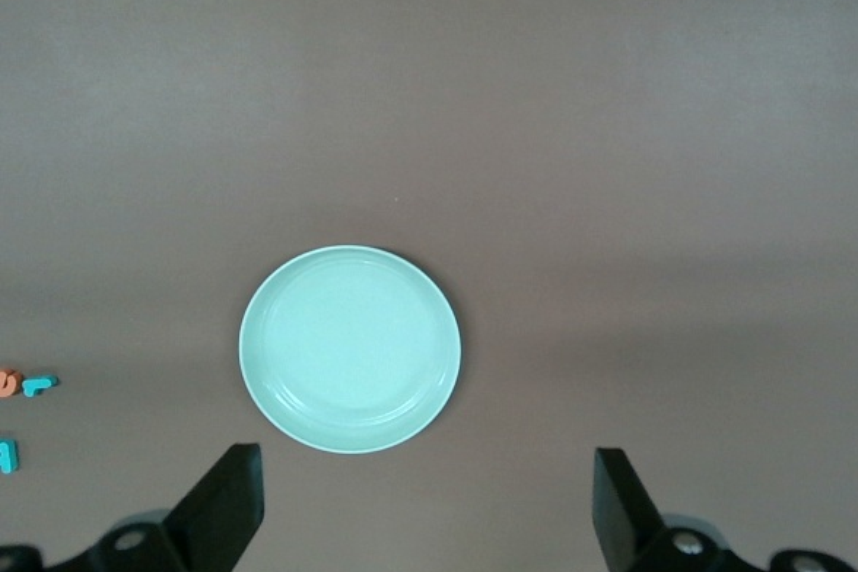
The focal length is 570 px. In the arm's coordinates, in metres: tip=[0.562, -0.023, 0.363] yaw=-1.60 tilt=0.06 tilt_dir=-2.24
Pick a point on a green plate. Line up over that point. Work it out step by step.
Green plate: pixel (350, 346)
Going straight down, the gripper lands at: (435, 259)
Error right in the picture ≈ -0.083 m
Error up in the picture ≈ -0.080 m
Picture right, in the arm's axes = (cos(yaw), sin(yaw)) = (cos(-1.60), sin(-1.60)) = (-0.029, -1.000)
Picture up, in the arm's axes = (-sin(yaw), cos(yaw)) = (1.000, -0.029)
Move = error right · picture right + error up · picture up = -0.083 · (-0.029, -1.000) + (-0.080) · (1.000, -0.029) = (-0.078, 0.085) m
Target = tip + move = (0.562, -0.023) + (-0.078, 0.085) = (0.484, 0.062) m
Length of the move = √((-0.078)² + 0.085²) = 0.115 m
Lined up to begin with (within 0.02 m)? 0.115 ≥ 0.02, so no
